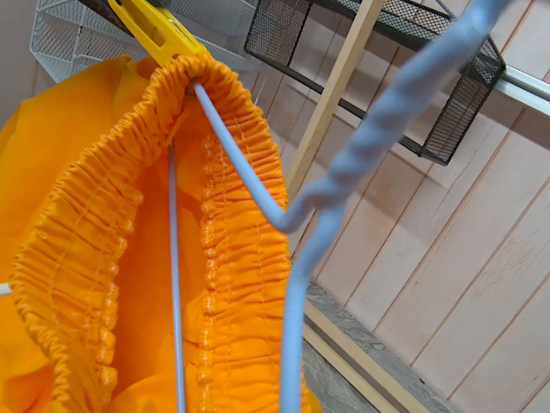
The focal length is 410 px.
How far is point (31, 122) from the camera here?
22.0cm

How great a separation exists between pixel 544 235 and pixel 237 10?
521 mm

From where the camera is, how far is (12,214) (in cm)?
20.5

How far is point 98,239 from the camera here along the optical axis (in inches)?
6.32

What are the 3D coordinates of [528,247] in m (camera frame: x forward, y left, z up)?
(0.539, -0.341, -0.053)

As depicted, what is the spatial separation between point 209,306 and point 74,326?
0.171ft

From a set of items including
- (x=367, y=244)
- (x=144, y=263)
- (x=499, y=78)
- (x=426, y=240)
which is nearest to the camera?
(x=144, y=263)

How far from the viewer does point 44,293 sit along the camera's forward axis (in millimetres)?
150

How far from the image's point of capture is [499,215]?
1.849 ft

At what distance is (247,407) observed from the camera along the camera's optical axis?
158mm

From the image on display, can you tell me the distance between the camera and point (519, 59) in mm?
561

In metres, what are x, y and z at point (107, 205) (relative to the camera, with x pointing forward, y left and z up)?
(0.160, 0.063, -0.001)

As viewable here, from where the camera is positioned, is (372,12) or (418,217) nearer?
(372,12)

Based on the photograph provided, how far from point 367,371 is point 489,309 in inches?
8.26

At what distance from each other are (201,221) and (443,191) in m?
0.521

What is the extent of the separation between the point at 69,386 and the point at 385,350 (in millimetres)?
544

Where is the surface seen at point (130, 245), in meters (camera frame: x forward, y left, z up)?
(0.176, 0.061, -0.017)

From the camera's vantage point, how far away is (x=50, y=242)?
0.151 meters

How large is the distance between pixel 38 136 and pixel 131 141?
0.092 metres

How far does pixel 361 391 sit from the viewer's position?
483 millimetres

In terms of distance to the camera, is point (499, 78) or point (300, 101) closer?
point (499, 78)

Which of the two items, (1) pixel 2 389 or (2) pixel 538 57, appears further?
(2) pixel 538 57

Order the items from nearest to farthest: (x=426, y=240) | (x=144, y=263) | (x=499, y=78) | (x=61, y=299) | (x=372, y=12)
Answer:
(x=61, y=299)
(x=144, y=263)
(x=372, y=12)
(x=499, y=78)
(x=426, y=240)
